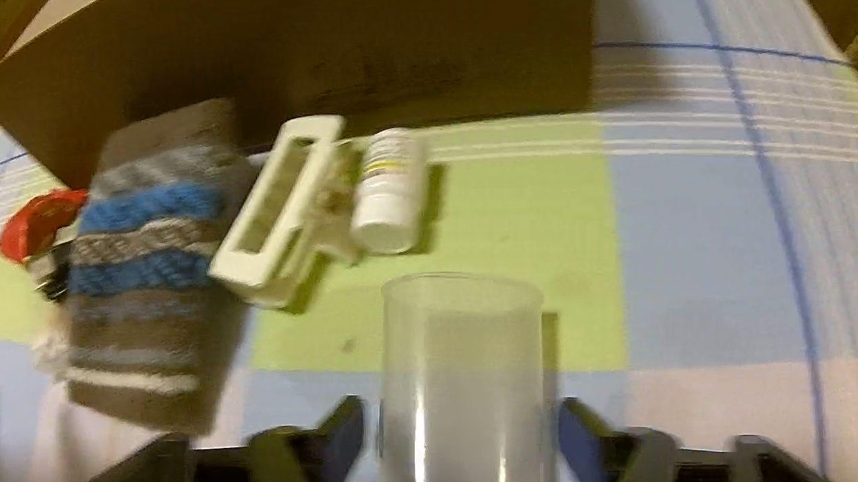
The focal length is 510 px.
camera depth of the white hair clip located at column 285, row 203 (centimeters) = 20
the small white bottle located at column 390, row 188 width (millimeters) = 28
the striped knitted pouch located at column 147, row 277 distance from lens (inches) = 7
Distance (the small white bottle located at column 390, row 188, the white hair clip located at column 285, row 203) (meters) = 0.05
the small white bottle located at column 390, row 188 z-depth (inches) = 8
